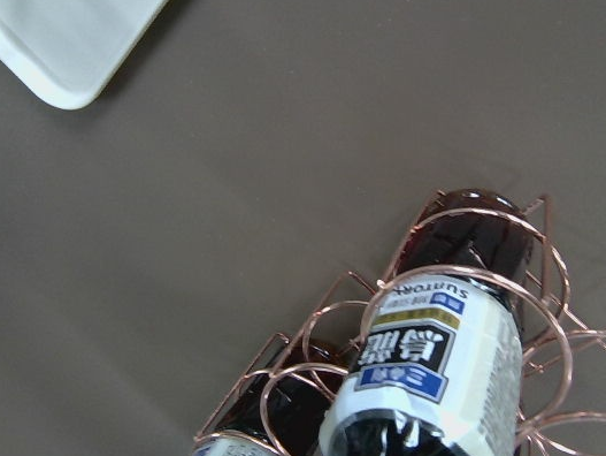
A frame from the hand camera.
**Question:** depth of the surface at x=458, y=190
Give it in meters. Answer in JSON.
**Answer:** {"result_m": 0.312}

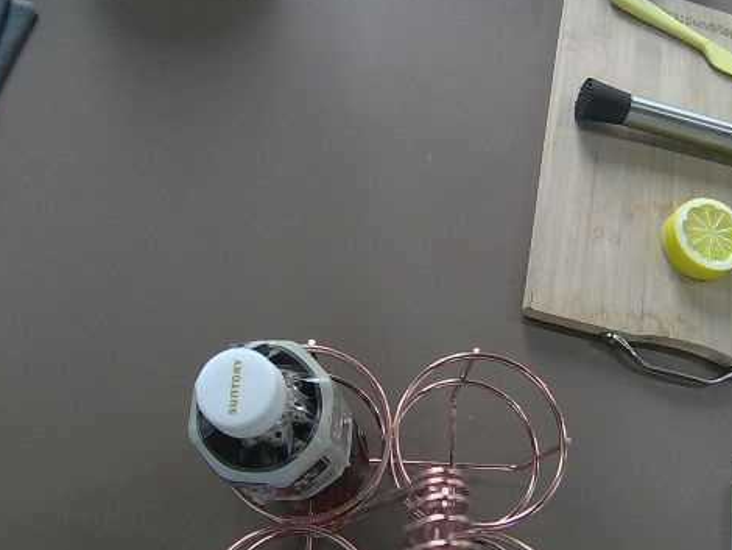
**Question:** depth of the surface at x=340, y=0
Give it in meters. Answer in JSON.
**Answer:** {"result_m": 0.609}

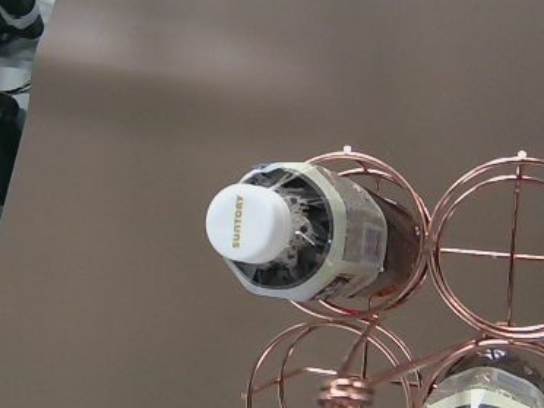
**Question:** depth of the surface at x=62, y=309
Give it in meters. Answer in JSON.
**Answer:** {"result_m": 0.632}

